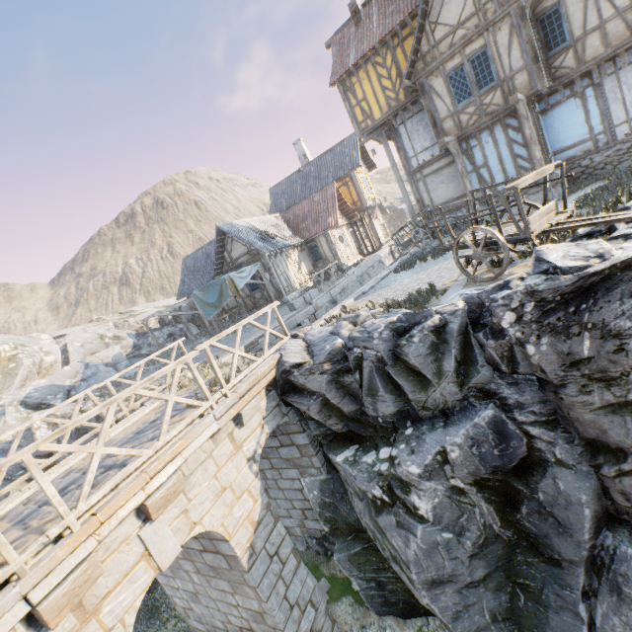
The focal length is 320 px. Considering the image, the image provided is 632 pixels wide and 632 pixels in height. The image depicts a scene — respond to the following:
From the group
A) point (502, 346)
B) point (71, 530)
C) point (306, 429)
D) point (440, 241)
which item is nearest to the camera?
point (71, 530)

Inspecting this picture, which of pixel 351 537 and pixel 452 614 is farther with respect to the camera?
pixel 351 537

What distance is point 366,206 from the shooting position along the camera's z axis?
2744 cm

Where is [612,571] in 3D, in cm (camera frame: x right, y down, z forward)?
(469, 404, 500)

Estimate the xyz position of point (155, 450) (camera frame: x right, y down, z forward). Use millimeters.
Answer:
(-2493, 2094, 4910)

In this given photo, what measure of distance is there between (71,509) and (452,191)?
18.9 m

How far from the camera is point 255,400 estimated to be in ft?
22.5

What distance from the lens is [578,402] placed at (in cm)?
470

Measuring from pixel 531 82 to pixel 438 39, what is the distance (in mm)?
4112

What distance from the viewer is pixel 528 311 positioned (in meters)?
4.89

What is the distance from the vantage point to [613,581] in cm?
500

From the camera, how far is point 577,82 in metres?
12.0

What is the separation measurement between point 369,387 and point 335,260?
18007 mm

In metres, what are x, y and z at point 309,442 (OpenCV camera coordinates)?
(-0.17, 3.34, 8.32)

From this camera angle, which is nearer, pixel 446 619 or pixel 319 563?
pixel 446 619

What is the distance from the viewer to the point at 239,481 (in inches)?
247

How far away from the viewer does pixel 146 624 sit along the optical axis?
10031 mm

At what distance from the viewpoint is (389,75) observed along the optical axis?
1580 centimetres

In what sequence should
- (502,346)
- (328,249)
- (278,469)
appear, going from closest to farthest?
(502,346), (278,469), (328,249)

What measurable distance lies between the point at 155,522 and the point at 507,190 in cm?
794

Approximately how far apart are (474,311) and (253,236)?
17.8 m

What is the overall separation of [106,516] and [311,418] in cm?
466

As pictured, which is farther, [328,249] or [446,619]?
[328,249]
